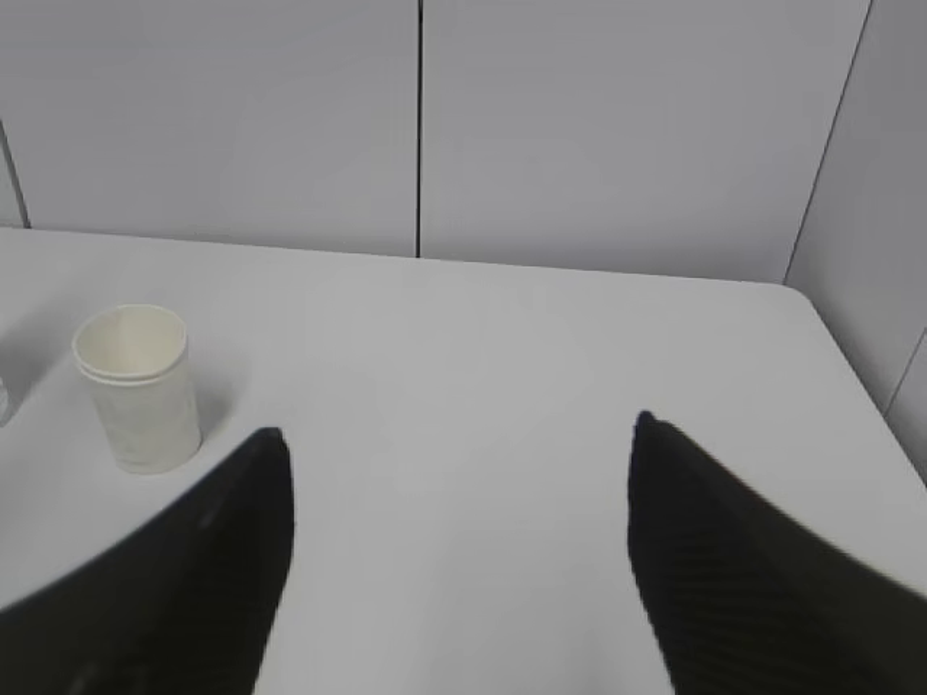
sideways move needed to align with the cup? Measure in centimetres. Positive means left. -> 18
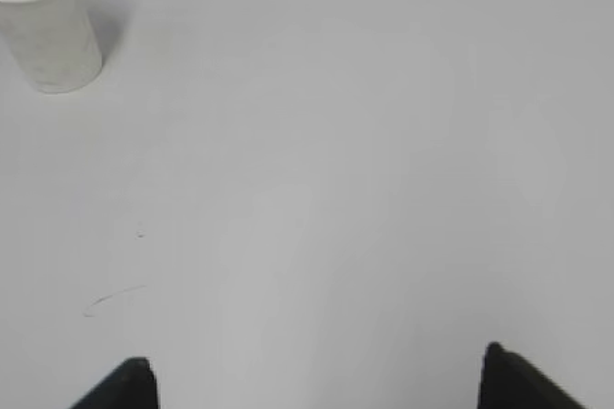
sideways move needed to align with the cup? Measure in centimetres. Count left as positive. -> 16
